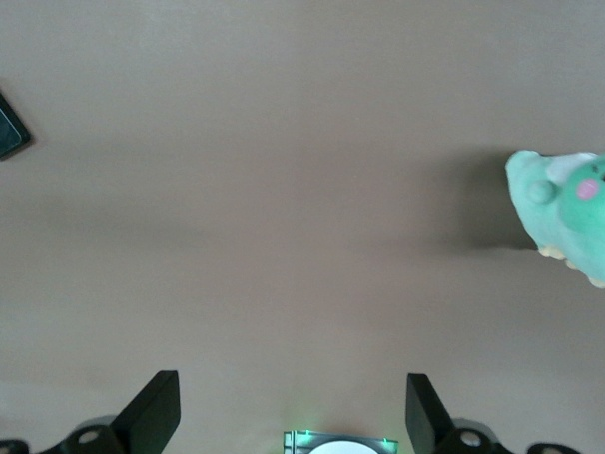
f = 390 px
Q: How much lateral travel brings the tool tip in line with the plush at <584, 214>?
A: Right by 23.2cm
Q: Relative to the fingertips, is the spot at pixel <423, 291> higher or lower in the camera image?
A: Higher
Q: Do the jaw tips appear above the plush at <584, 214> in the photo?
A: No
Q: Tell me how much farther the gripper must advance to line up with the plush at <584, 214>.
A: About 16.2cm
